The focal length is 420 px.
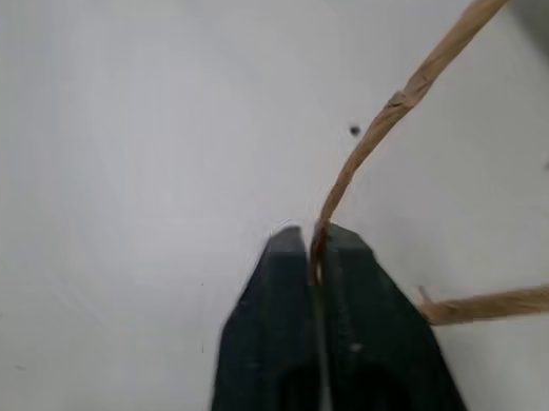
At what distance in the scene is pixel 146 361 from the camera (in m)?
0.101

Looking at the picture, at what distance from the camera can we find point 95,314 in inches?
4.13

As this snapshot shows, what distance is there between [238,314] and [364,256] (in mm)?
27

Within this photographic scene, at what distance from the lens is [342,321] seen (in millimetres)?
67

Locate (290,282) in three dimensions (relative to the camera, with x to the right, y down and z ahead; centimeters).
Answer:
(0.3, 1.4, 7.5)

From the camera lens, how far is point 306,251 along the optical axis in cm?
8.4

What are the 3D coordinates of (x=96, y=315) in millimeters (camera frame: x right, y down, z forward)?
(-46, 28, 105)

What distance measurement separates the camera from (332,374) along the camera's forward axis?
6.6cm

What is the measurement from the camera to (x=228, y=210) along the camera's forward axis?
117mm

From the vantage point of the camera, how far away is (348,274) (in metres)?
0.075

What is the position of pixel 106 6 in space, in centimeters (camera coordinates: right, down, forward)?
(-6.2, -7.3, 14.9)

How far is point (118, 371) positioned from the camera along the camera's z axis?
0.100 metres

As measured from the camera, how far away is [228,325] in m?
0.072
